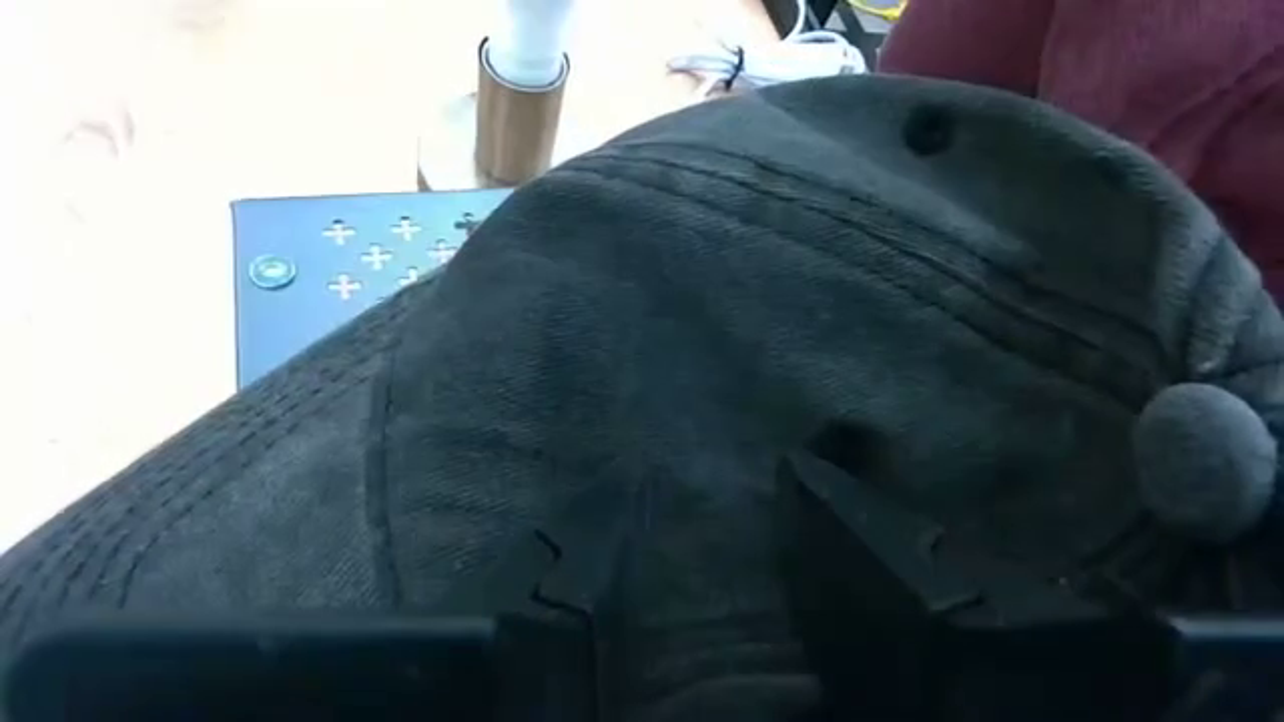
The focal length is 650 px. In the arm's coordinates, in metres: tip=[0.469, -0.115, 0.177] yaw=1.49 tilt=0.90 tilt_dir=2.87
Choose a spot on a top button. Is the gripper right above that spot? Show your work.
Top button: pixel (1202, 452)
Spot straight below the gripper: (707, 476)
Gap right in the picture ≈ 0.048 m
Gap up in the picture ≈ -0.008 m, ignoring height (the point only appears above the landing spot because of the viewpoint)
Picture right, in the arm's axes = (cos(yaw), sin(yaw)) = (cos(1.49), sin(1.49)) = (0.081, 0.997)
Picture up, in the arm's axes = (-sin(yaw), cos(yaw)) = (-0.997, 0.081)
Move = gap right * picture right + gap up * picture up = 0.048 * (0.081, 0.997) + (-0.008) * (-0.997, 0.081) = (0.012, 0.047) m
Goal = tip + move = (0.469, -0.115) + (0.012, 0.047) = (0.481, -0.068) m
Distance to move = sqrt(0.012^2 + 0.047^2) = 0.049 m
Lined up (within 0.02 m)? 0.049 >= 0.02, so no
